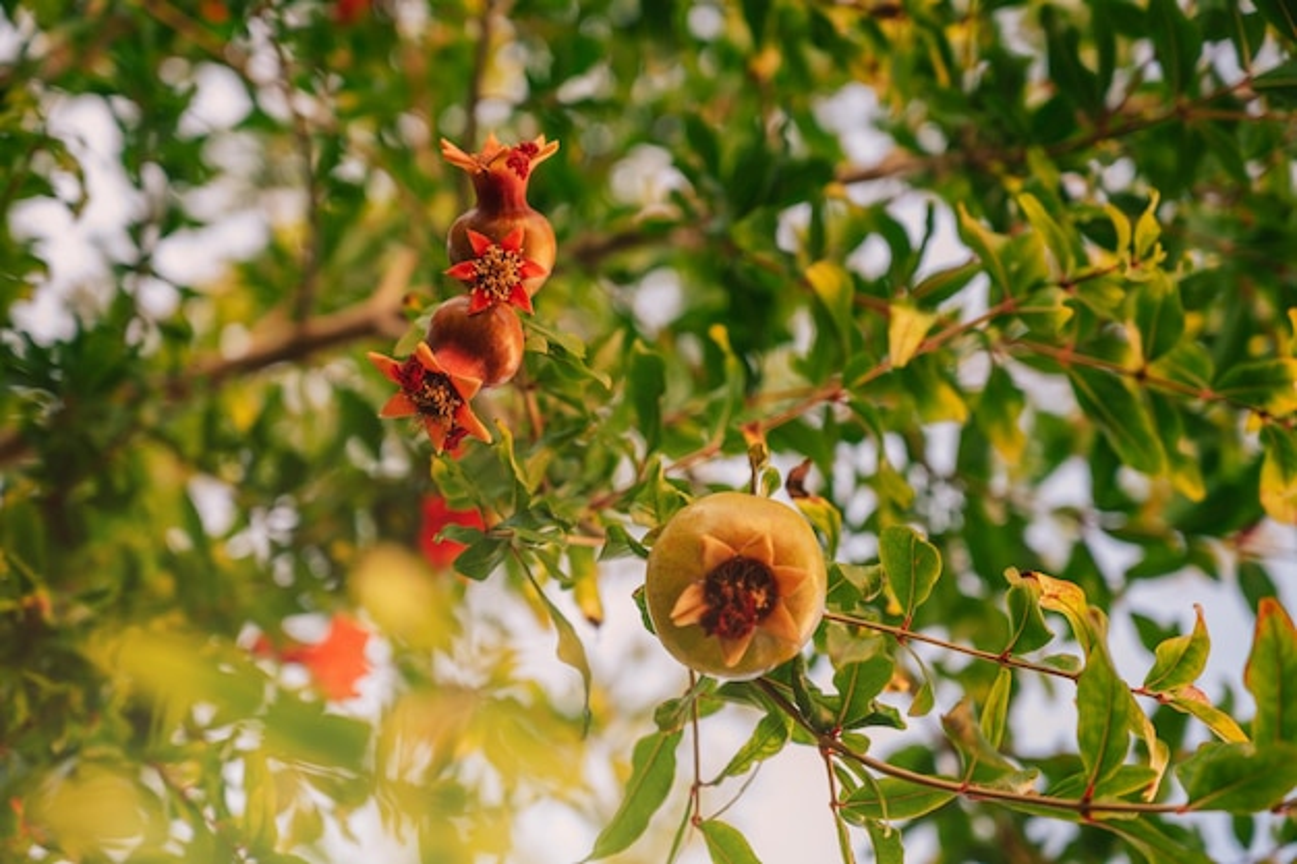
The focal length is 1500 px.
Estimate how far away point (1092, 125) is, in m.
0.770
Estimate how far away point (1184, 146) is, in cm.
74.7
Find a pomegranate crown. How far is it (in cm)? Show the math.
Pixel: (502, 156)
Edges: (444, 156), (556, 152)
Span in the image = sqrt((556 - 444)^2 + (156 - 152)^2) = 112 px
True span: about 3.9 cm
Distance from the camera = focal length * true span / span in the image = 1500 * 3.9 / 112 = 52.2 cm
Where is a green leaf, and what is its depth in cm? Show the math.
Pixel: (568, 645)
Edges: (529, 568), (589, 722)
Span in the image = sqrt((589 - 529)^2 + (722 - 568)^2) = 165 px
True span: about 5.9 cm
Distance from the camera = focal length * true span / span in the image = 1500 * 5.9 / 165 = 53.6 cm
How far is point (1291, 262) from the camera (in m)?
0.770
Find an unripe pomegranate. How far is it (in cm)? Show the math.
Pixel: (736, 585)
Edges: (699, 670), (771, 502)
Span in the image = sqrt((771 - 699)^2 + (670 - 502)^2) = 183 px
True span: about 5.7 cm
Distance from the camera = focal length * true span / span in the image = 1500 * 5.7 / 183 = 46.7 cm
